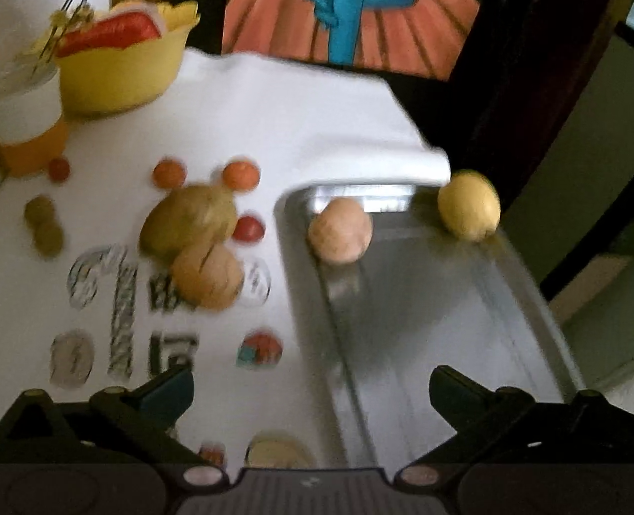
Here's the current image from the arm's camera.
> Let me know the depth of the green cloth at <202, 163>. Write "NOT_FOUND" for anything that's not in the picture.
NOT_FOUND
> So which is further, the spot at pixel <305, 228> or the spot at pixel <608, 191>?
The spot at pixel <608, 191>
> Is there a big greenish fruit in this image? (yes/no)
Yes
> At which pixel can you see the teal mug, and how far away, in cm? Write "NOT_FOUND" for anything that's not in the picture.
NOT_FOUND
